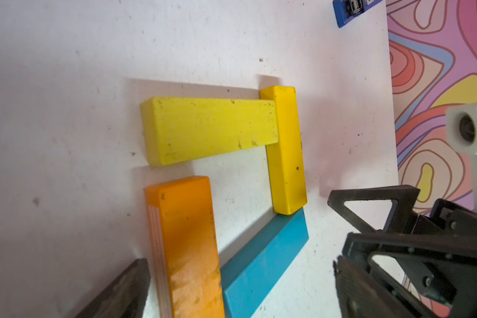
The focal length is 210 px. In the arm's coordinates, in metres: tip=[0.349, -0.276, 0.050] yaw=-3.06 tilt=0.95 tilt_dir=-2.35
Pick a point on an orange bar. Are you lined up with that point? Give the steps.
Orange bar: at (180, 209)
Going straight down, the gripper lands at: (211, 258)
Error right in the picture ≈ -0.018 m
Error up in the picture ≈ 0.026 m
Picture right, in the arm's axes = (cos(yaw), sin(yaw)) = (cos(-3.06), sin(-3.06)) = (-0.997, -0.082)
Picture up, in the arm's axes = (-sin(yaw), cos(yaw)) = (0.082, -0.997)
Move = error right · picture right + error up · picture up = -0.018 · (-0.997, -0.082) + 0.026 · (0.082, -0.997) = (0.020, -0.024) m
Target = tip + move = (0.349, -0.276) + (0.020, -0.024) = (0.369, -0.300) m
Length of the move = √(0.020² + (-0.024)²) = 0.031 m
Lined up (within 0.02 m)? 0.031 ≥ 0.02, so no
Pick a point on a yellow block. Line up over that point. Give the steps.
Yellow block: at (191, 128)
Going straight down, the gripper lands at: (211, 258)
Error right in the picture ≈ -0.015 m
Error up in the picture ≈ 0.061 m
Picture right, in the arm's axes = (cos(yaw), sin(yaw)) = (cos(-3.06), sin(-3.06)) = (-0.997, -0.082)
Picture up, in the arm's axes = (-sin(yaw), cos(yaw)) = (0.082, -0.997)
Move = error right · picture right + error up · picture up = -0.015 · (-0.997, -0.082) + 0.061 · (0.082, -0.997) = (0.020, -0.060) m
Target = tip + move = (0.349, -0.276) + (0.020, -0.060) = (0.369, -0.336) m
Length of the move = √(0.020² + (-0.060)²) = 0.063 m
Lined up to begin with (within 0.02 m)? 0.063 ≥ 0.02, so no
